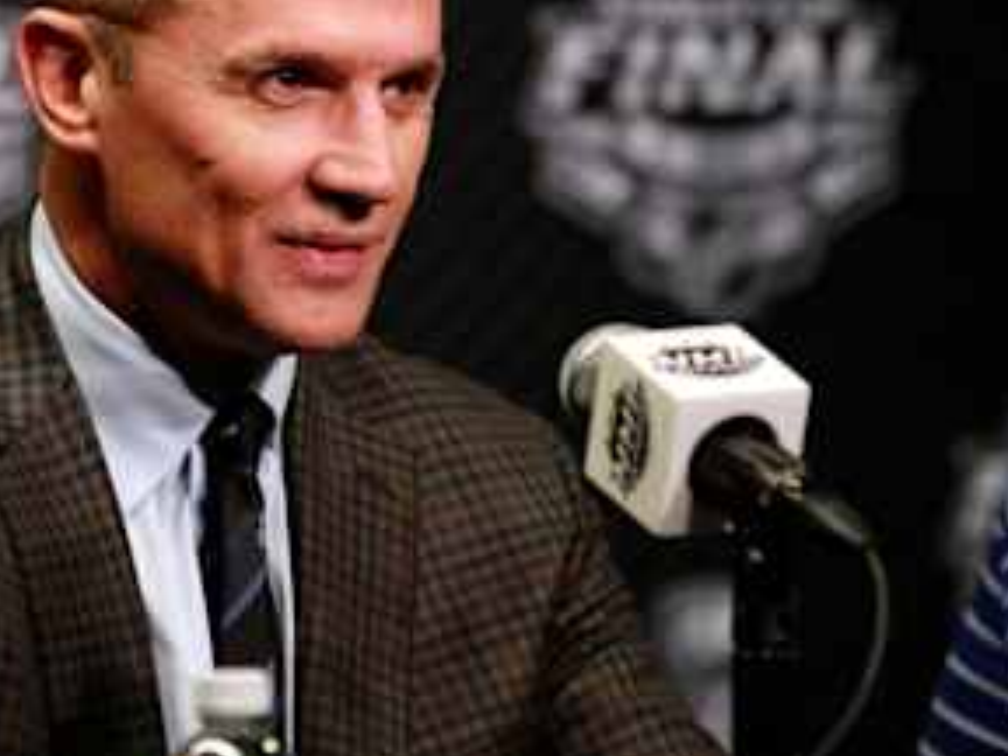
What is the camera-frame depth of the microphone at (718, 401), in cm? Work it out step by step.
Edge pixels: (572, 344), (868, 543)
Physical size across the view ≈ 14.9 cm
Size in the image = √((868 − 572)² + (543 − 344)²) = 357 px
Focal length ≈ 6540 px
Depth = focal length × physical size / size in the image = 6540 × 14.9 / 357 = 273.0 cm
